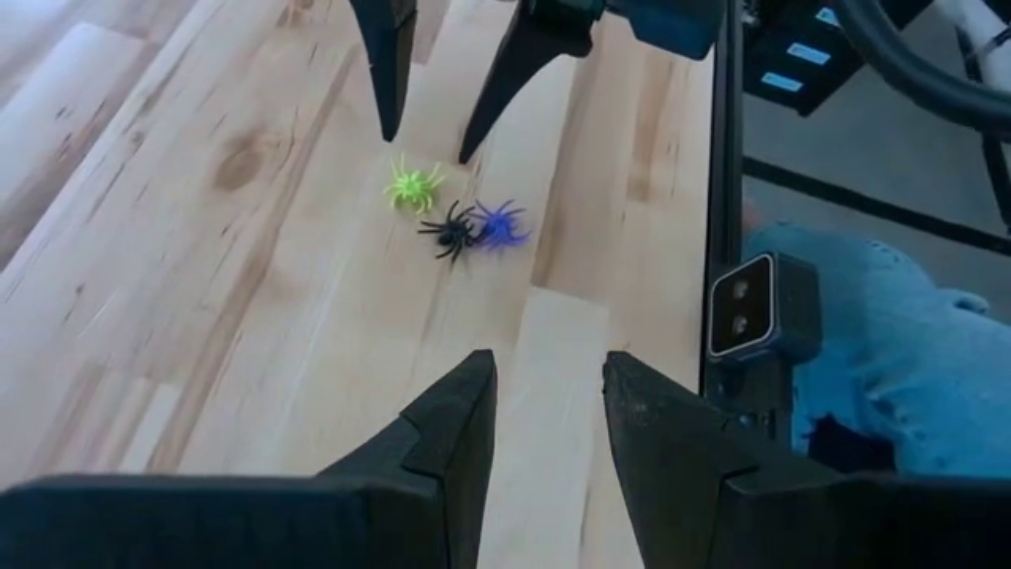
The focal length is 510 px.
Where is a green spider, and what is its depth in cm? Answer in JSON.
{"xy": [413, 187], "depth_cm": 26.7}
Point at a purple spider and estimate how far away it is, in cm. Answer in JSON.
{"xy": [499, 237], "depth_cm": 26.9}
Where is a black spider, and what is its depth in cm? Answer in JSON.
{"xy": [454, 231], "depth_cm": 26.4}
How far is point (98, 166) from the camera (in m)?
0.241
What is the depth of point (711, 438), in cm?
6.8
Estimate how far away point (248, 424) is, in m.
0.211
